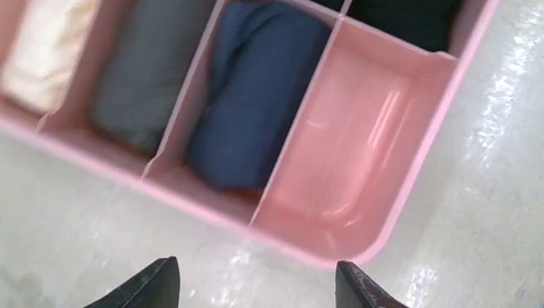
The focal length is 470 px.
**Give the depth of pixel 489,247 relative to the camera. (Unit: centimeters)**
Its depth is about 30.5 cm.

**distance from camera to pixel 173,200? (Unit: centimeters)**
Around 23.4 cm.

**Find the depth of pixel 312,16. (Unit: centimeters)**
Around 25.0 cm.

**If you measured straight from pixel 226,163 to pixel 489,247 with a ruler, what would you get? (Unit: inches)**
Just about 7.2 in.

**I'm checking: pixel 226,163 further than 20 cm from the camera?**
yes

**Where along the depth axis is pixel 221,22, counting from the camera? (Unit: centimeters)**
25.5 cm or so.

